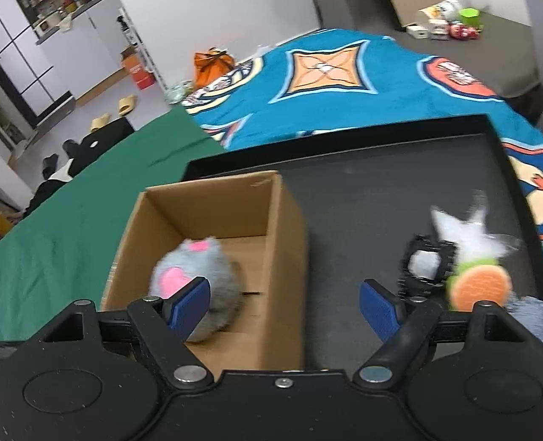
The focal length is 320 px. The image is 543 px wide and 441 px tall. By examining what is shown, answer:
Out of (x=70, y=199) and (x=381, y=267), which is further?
(x=70, y=199)

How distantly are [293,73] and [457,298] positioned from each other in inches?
19.07

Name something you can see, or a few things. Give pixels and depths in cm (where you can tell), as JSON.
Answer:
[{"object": "open cardboard box", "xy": [288, 231], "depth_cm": 25.6}, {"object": "blue patterned blanket", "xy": [359, 71], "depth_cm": 48.3}, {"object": "black tray", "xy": [381, 191], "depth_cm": 33.3}, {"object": "white fluffy toy", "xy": [462, 229], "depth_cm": 24.9}, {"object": "pink heart", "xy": [173, 280]}, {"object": "burger plush", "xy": [481, 286], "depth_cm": 21.2}]

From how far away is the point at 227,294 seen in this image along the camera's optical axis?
0.268 meters

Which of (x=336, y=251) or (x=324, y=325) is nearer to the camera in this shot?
(x=324, y=325)

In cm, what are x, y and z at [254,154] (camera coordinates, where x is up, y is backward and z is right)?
(8.5, -40.4, -2.2)

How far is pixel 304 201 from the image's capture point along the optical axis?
0.361m

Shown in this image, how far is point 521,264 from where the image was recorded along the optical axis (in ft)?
0.768

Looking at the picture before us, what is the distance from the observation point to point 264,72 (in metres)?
0.577

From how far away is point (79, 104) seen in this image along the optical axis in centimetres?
225.4

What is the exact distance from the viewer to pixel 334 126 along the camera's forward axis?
428 mm

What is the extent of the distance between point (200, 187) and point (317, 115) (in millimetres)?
251

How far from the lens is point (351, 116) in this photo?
1.409ft

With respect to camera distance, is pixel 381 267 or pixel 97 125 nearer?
pixel 381 267

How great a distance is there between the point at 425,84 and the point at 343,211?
0.864ft

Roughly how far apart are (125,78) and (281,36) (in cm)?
145.9

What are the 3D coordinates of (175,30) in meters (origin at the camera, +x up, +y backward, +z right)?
(0.908, -1.268, -0.474)

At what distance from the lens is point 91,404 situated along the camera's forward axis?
44mm
